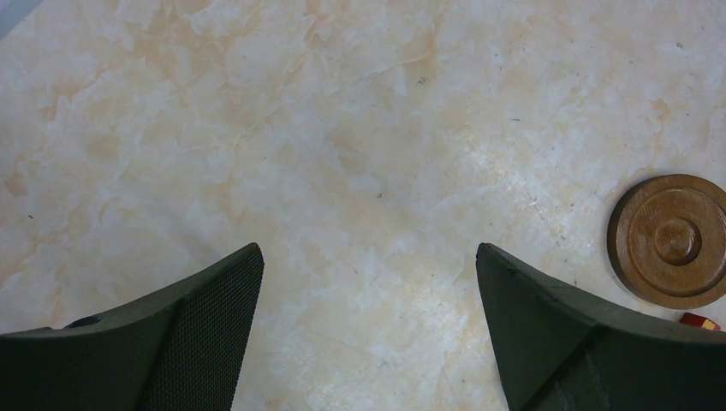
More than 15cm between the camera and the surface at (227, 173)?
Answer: Yep.
